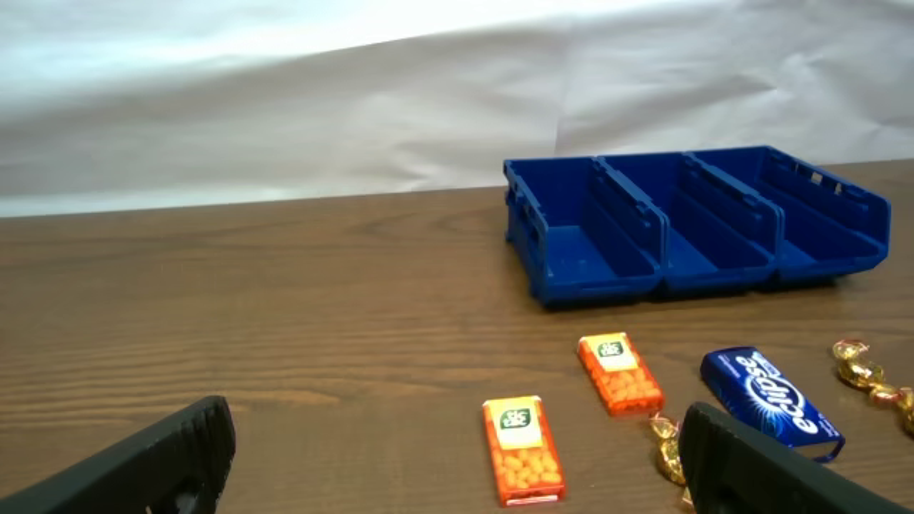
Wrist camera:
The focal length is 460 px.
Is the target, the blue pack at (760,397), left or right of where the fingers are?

Right.

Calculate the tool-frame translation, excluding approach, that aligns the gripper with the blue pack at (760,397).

18.3 centimeters to the right and 12.8 centimeters down.

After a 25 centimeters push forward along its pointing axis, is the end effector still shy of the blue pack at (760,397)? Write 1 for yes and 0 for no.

0

